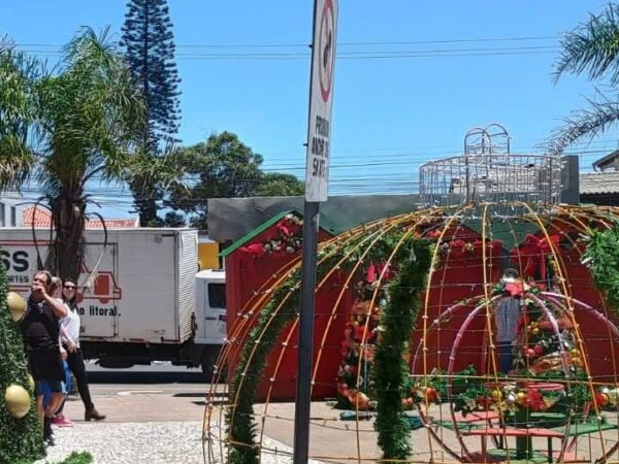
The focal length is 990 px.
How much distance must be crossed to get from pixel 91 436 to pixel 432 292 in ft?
16.4

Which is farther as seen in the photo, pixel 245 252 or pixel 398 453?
pixel 245 252

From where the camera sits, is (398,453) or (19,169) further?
(19,169)

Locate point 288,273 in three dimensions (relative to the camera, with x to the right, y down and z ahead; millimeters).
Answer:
(-131, 259, 6120)

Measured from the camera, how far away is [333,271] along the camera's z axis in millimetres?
6151

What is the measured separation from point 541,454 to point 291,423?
3.85 metres

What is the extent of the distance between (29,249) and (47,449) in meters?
10.2

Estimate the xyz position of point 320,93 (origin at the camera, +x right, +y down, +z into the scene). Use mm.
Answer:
(38, -492, 3507)

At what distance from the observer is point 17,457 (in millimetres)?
7035

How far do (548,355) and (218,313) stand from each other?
9013 mm

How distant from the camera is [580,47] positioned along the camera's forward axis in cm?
1124

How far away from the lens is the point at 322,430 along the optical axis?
11316 millimetres

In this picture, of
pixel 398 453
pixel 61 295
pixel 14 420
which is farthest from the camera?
pixel 61 295

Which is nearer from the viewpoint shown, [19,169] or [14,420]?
[14,420]

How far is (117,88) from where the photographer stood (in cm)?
1432

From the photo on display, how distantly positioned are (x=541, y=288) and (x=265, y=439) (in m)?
3.17

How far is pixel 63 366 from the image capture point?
10.1 m

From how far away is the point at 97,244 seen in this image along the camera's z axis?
19.0 m

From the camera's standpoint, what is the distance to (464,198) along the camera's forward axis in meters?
6.34

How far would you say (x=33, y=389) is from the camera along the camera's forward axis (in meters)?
7.53

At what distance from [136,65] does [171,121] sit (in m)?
2.43

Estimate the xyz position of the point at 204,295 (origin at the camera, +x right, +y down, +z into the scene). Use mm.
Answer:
(-1897, 1149, 17898)

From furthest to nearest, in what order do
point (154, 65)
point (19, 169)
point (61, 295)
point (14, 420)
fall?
point (154, 65), point (19, 169), point (61, 295), point (14, 420)
